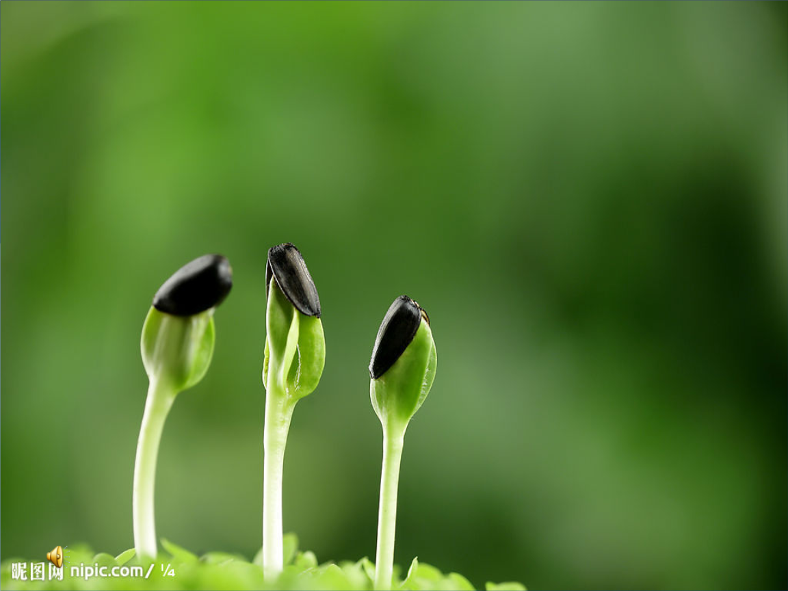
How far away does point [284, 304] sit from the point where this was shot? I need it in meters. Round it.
0.15 m.
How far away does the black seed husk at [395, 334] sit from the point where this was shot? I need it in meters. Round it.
0.15 m.
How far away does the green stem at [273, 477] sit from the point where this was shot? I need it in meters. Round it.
0.15 m.
